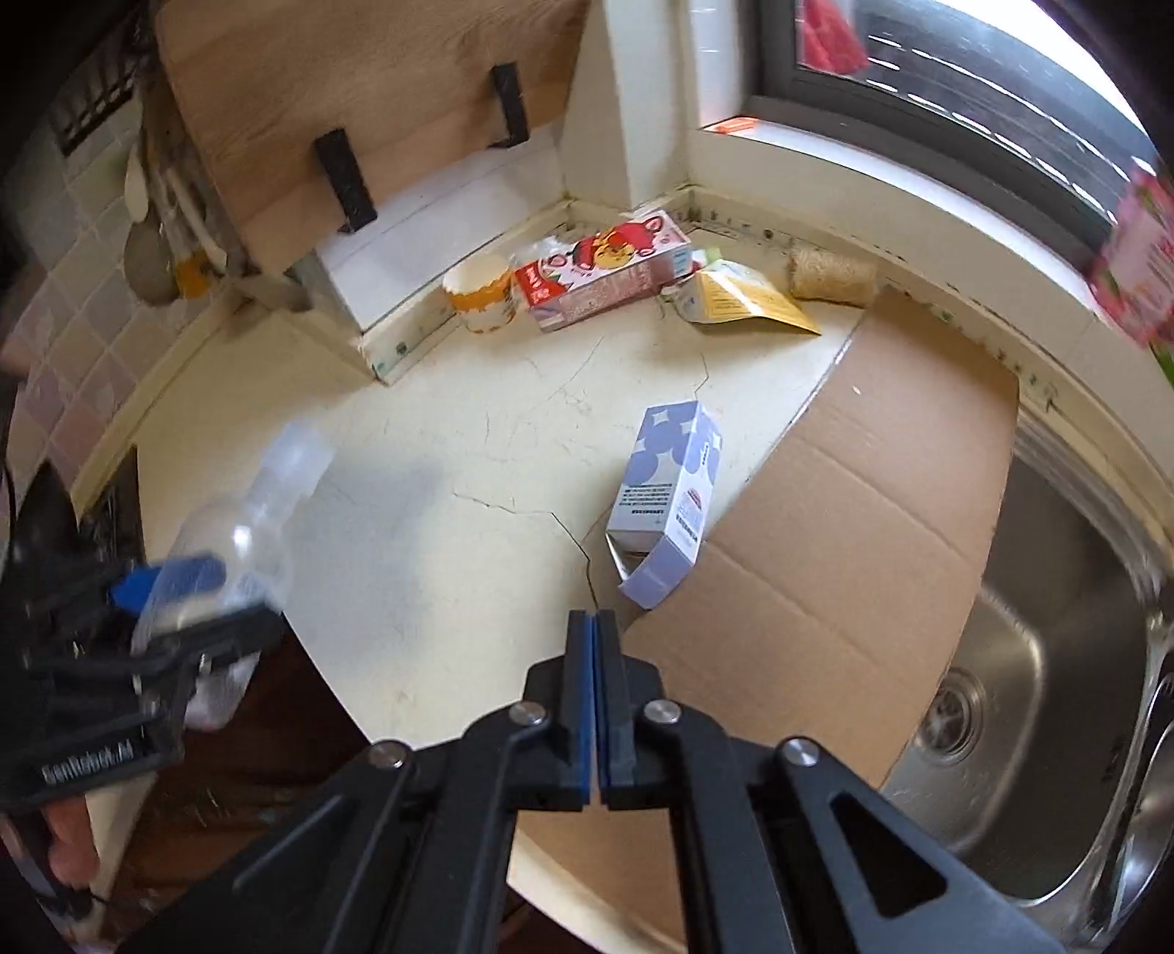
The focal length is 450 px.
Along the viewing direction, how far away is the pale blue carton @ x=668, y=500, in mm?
It's about 207 mm away.
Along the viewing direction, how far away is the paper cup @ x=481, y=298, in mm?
It's about 325 mm away.
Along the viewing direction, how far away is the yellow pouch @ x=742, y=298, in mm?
It's about 288 mm away.
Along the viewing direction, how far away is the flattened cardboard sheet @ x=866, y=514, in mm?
It's about 231 mm away.
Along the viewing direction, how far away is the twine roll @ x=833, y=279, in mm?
It's about 304 mm away.
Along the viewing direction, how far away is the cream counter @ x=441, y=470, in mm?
It's about 298 mm away.
